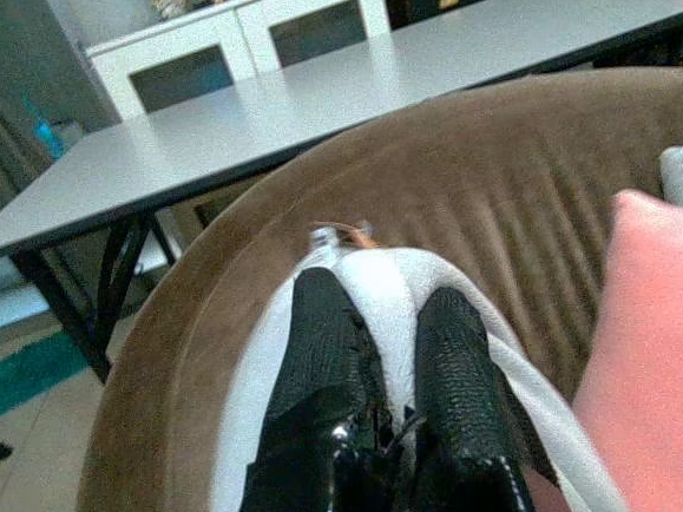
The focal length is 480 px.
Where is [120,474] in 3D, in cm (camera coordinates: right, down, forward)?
(-16.2, 16.1, 35.1)

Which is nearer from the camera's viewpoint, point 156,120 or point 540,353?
point 540,353

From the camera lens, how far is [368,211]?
49.5cm

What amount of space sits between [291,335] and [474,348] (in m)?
0.027

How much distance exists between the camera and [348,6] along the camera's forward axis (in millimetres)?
1140

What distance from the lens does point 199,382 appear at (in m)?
0.385

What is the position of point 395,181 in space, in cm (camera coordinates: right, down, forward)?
(5.8, -7.9, 50.6)

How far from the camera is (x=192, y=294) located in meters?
0.440

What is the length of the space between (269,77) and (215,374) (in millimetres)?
858

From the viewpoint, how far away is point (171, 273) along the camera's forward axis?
1.560 feet

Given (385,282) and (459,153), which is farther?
(459,153)

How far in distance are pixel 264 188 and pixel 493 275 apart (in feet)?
0.863

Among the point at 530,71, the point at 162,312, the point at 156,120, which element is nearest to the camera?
the point at 162,312

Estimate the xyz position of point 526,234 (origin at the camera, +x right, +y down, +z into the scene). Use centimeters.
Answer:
(19.7, -2.3, 50.6)

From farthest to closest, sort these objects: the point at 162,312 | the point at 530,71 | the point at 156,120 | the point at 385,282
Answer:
the point at 156,120 → the point at 530,71 → the point at 162,312 → the point at 385,282

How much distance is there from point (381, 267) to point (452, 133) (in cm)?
46.8

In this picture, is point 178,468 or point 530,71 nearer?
point 178,468

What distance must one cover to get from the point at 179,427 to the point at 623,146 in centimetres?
51.2

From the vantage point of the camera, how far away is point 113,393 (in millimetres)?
395

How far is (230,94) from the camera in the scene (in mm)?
1038

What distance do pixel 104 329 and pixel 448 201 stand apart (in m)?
0.629

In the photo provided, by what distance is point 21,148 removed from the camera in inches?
53.41

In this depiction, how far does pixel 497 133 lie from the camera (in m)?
0.518
